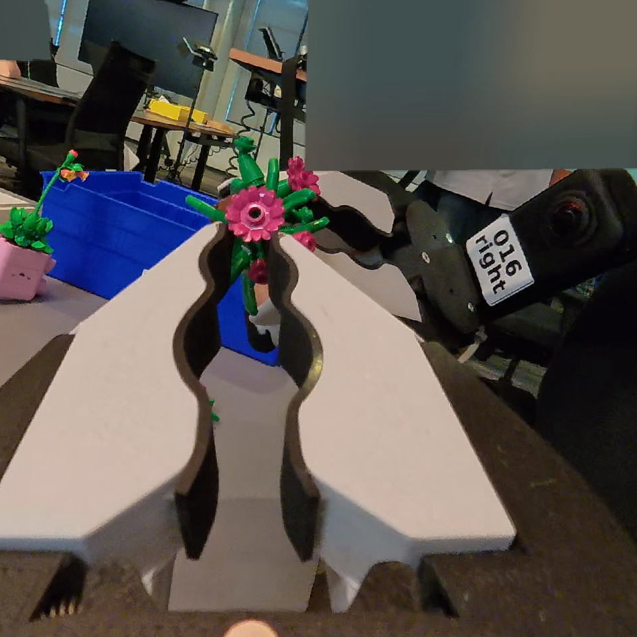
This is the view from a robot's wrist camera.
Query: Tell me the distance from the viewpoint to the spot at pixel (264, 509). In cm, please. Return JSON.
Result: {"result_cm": 32.8}
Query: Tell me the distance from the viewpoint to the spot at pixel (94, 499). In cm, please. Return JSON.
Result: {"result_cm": 6.7}
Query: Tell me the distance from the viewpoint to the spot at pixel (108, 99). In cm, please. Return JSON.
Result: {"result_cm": 220.5}
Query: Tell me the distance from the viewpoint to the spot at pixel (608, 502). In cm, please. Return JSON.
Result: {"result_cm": 25.2}
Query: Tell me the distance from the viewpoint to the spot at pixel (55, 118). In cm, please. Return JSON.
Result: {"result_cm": 248.1}
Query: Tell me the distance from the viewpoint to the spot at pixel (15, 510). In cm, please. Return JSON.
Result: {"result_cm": 6.4}
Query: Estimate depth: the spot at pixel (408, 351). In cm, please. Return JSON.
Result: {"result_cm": 9.6}
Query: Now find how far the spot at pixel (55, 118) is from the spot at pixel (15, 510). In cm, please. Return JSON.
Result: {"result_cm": 291.3}
